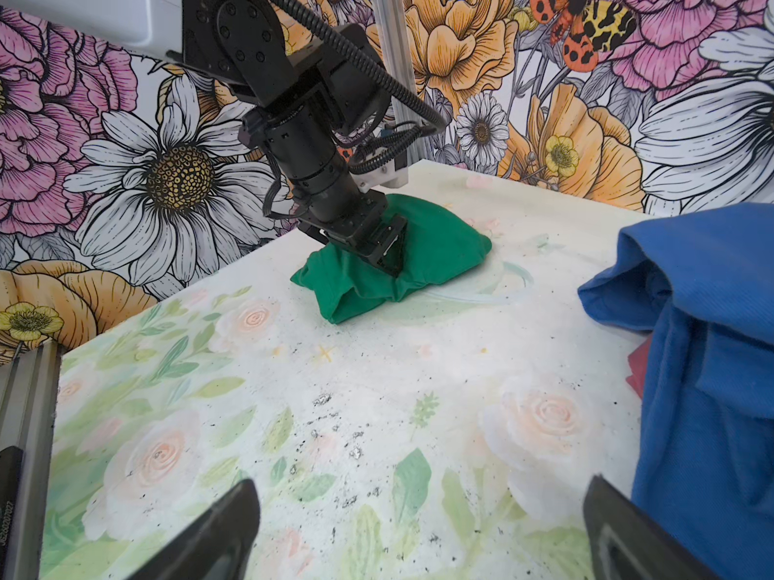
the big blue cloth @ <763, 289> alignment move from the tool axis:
right by 6 inches, up by 1 inch
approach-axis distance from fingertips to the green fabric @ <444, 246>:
13 inches
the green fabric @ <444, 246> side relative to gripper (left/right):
right
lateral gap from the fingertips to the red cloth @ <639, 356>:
right by 7 inches
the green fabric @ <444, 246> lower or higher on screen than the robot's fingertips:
higher
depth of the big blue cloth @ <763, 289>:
6 inches
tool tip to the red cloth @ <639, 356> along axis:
6 inches
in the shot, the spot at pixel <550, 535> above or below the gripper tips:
below
